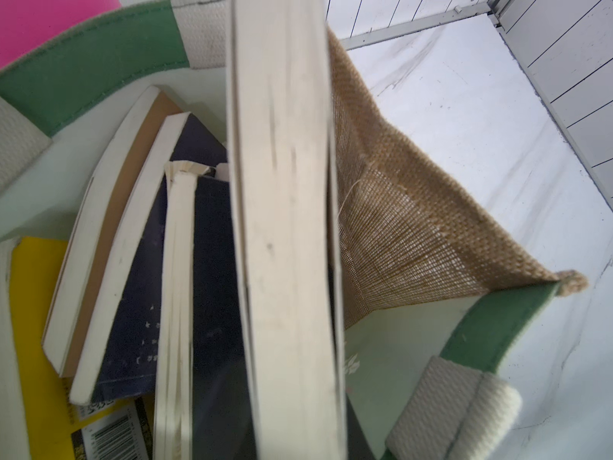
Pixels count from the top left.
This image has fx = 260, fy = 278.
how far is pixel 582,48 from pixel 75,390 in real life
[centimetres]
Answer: approximately 72.7 centimetres
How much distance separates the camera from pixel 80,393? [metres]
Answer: approximately 0.108 metres
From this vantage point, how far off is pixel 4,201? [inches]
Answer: approximately 4.3 inches
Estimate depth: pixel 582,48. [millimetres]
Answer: approximately 435 millimetres
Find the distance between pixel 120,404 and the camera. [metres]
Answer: approximately 0.131 metres
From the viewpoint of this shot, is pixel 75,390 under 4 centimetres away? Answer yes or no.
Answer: no
